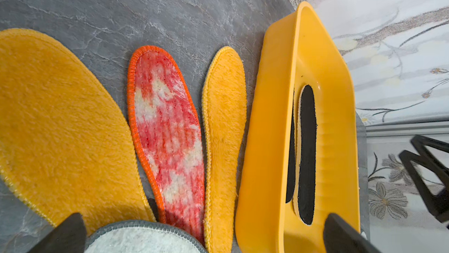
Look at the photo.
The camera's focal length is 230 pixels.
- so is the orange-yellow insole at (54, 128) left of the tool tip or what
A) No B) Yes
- B)
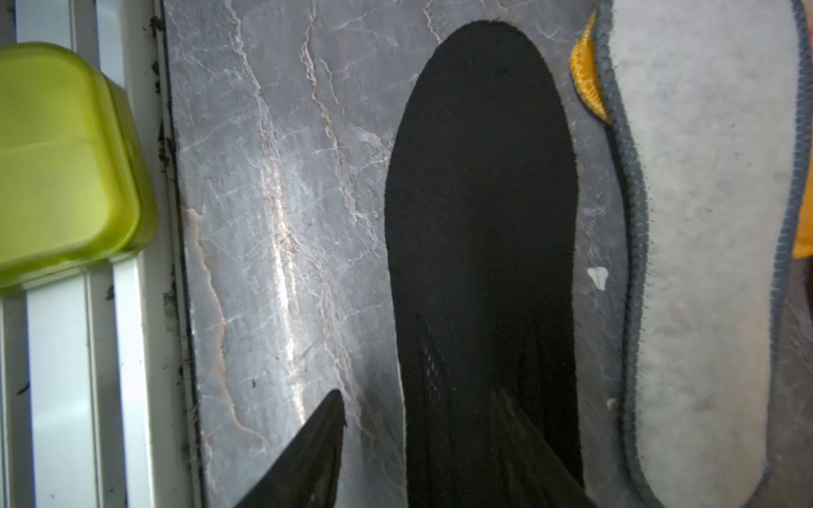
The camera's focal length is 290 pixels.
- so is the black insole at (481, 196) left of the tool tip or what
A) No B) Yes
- A)
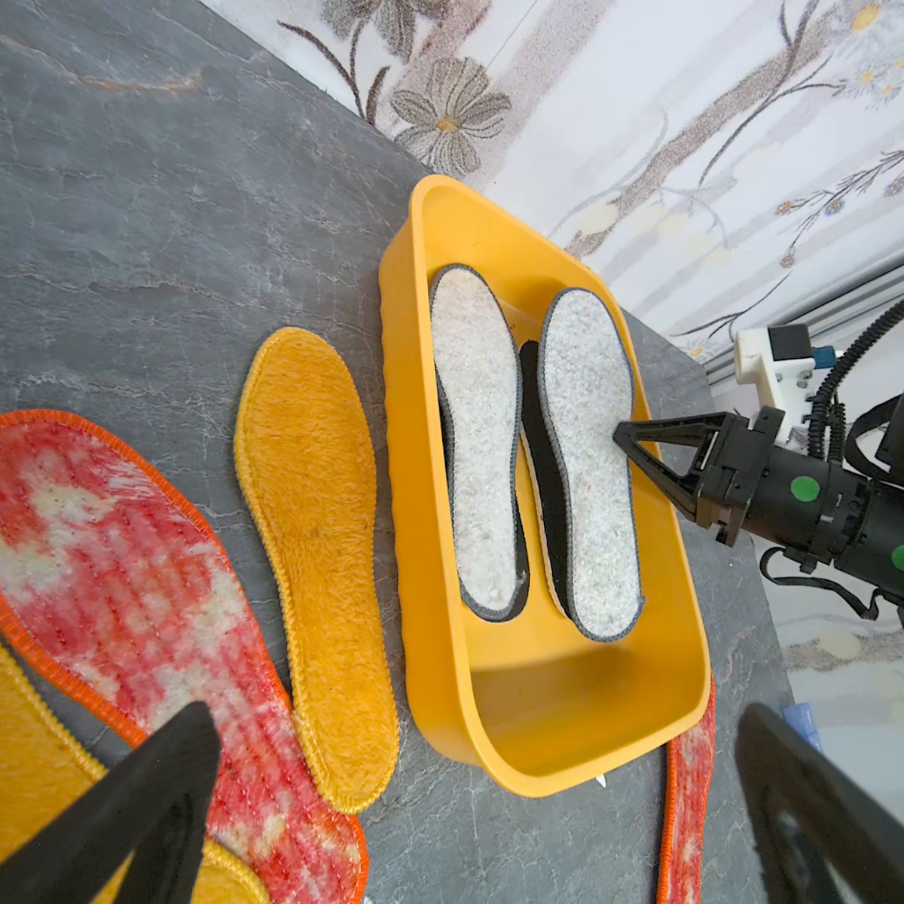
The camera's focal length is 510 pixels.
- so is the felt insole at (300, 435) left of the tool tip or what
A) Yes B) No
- A)
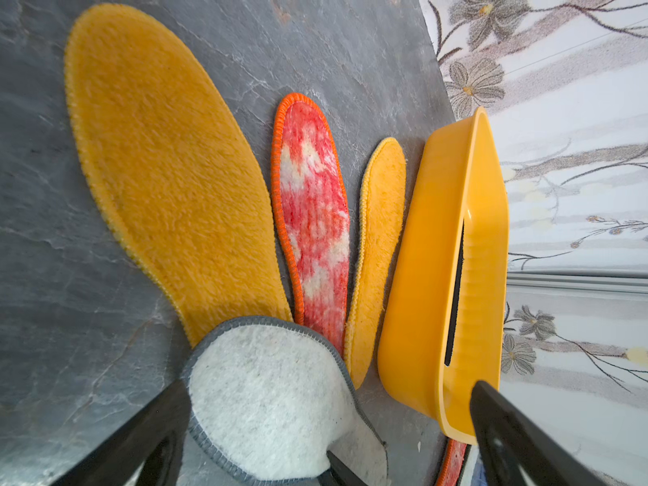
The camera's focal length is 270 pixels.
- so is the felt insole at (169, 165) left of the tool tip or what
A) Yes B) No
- A)
